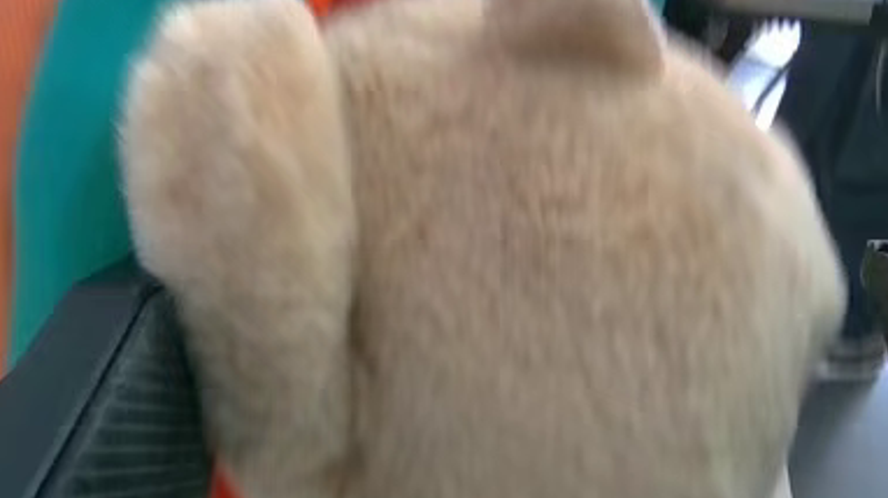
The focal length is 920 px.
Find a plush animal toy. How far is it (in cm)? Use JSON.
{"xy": [500, 345], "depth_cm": 8.1}
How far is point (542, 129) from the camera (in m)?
0.087
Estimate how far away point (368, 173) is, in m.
0.084
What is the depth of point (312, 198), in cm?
7.8
